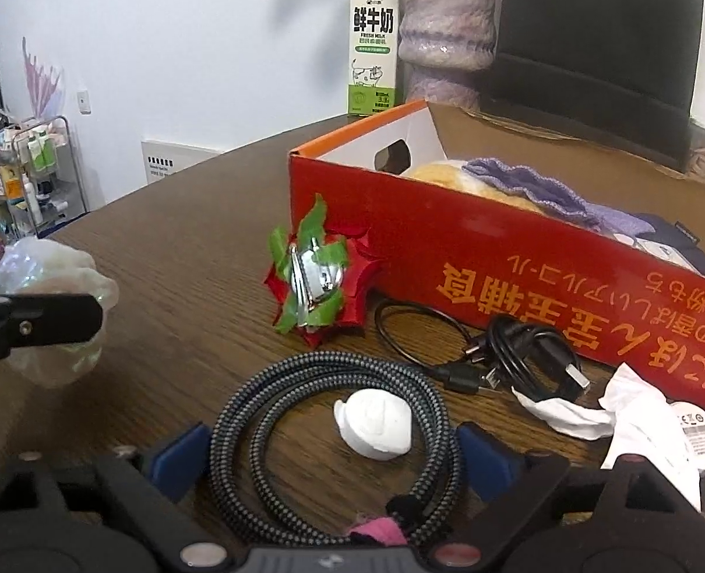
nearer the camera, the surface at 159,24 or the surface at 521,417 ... The surface at 521,417
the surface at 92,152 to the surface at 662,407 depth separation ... 1.21 metres
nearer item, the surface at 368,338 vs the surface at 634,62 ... The surface at 368,338
